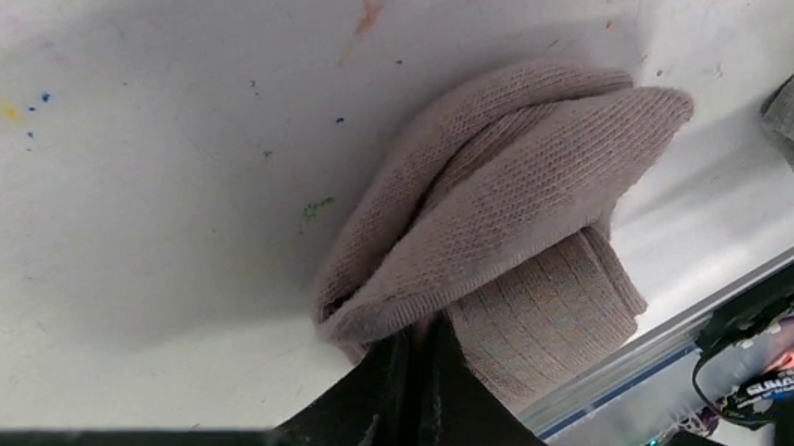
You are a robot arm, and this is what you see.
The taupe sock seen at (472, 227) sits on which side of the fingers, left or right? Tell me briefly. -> With the gripper as reference, the taupe sock seen at (472, 227) sits to the right.
